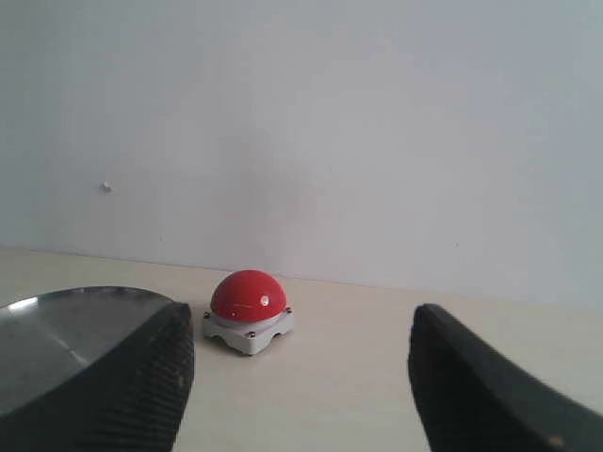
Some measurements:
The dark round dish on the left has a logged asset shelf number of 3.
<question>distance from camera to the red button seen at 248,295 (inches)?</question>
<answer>20.7 inches</answer>
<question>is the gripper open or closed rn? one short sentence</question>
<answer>The gripper is open.</answer>
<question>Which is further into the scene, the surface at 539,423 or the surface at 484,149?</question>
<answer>The surface at 484,149</answer>
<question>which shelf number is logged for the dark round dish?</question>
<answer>Shelf number 3</answer>
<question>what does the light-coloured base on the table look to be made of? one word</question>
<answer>Plastic</answer>
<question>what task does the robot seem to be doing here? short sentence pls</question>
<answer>It seems to be moving in to press the red button.</answer>
